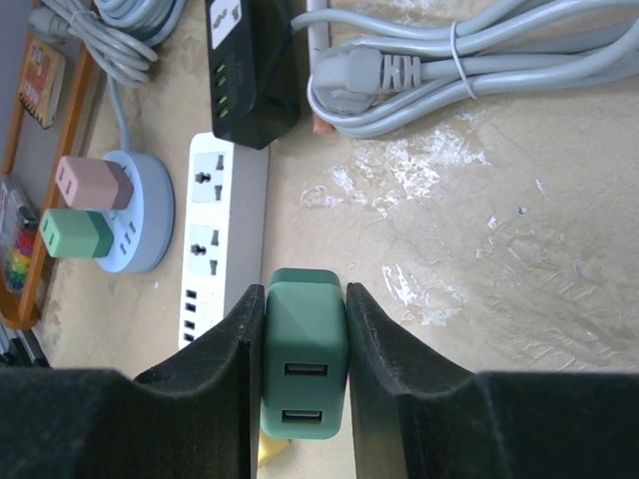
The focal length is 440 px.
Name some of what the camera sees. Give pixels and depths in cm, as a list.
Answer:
- dark green plug (305, 348): 11.7 cm

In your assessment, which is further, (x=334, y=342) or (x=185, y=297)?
(x=185, y=297)

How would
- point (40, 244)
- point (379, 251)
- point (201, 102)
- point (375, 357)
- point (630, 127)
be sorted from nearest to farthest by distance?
point (375, 357), point (630, 127), point (379, 251), point (201, 102), point (40, 244)

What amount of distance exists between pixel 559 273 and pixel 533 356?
3.9 cm

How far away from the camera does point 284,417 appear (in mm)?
130

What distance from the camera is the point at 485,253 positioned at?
207mm

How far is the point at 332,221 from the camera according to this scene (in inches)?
10.41

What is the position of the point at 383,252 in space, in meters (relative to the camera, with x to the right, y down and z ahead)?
(0.036, 0.008, 0.242)

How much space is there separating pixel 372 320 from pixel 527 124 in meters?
0.142

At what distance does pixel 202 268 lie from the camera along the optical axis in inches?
11.57

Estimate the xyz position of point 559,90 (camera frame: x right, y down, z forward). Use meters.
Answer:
(0.104, -0.064, 0.188)

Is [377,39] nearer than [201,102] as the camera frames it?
Yes

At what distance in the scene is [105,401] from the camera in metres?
0.035

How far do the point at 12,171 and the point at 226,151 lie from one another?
0.479 meters

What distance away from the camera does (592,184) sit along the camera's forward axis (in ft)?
0.593

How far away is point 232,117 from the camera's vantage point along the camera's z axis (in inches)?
9.76

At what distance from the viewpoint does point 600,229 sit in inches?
7.03

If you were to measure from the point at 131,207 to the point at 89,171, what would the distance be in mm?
42
